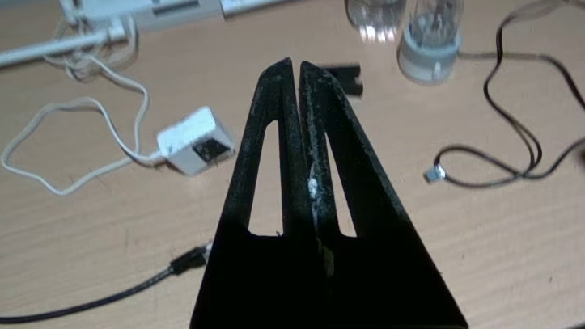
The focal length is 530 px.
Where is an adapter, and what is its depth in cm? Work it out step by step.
Position in the image: (196, 151)
Opposite edges: (166, 162), (223, 126)
Apparent span = √((223 − 166)² + (162 − 126)²) = 67 px
True span ≈ 6.1 cm
Distance = focal length × true span / apparent span = 530 × 6.1 / 67 = 48.3 cm
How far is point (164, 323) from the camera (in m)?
0.42
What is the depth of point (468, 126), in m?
0.52
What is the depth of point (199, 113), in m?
0.48
